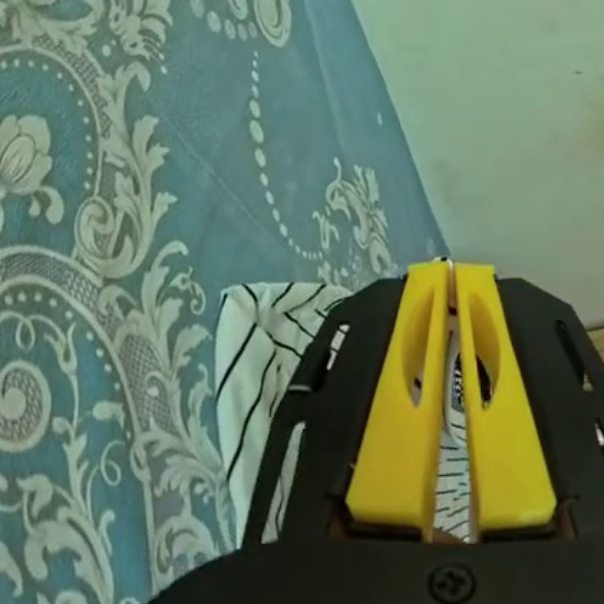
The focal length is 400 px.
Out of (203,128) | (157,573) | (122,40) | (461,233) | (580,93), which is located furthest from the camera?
(461,233)

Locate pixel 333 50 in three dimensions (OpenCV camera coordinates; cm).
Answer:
(2.7, -43.3, 63.0)

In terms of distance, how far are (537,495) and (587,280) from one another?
76.62 inches

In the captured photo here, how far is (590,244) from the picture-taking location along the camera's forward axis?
1.327m

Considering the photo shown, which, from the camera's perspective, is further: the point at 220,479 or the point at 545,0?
the point at 545,0

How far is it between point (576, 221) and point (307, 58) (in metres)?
1.230

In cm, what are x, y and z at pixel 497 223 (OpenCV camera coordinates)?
(69.1, -28.9, 131.2)

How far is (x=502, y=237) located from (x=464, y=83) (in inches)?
27.03

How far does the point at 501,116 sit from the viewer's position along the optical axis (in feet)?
3.090

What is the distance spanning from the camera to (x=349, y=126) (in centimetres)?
65.6

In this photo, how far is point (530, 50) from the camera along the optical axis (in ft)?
2.485

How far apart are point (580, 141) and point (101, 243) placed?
4.108ft

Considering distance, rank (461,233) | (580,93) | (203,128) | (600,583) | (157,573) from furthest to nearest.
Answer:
(461,233), (580,93), (203,128), (157,573), (600,583)

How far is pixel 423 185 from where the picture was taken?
1210 millimetres

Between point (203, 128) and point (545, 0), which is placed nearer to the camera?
point (203, 128)

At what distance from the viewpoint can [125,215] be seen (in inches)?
10.29

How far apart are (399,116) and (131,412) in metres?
1.020

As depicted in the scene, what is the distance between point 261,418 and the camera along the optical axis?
0.322 metres

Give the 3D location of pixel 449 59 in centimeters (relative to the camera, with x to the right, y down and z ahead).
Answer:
(32.4, -60.2, 83.6)

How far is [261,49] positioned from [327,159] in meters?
0.186

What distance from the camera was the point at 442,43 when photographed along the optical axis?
2.642 feet

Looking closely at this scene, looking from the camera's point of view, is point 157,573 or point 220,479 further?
point 220,479

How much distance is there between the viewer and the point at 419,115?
0.991 meters
